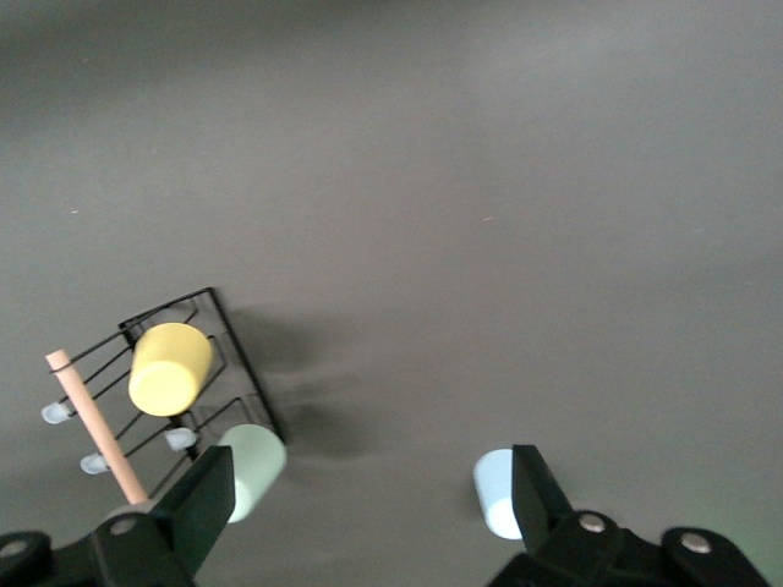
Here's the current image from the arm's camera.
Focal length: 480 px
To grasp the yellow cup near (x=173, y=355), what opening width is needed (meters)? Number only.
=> 0.07
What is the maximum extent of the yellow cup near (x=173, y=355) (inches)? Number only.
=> 4
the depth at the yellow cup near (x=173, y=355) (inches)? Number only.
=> 18
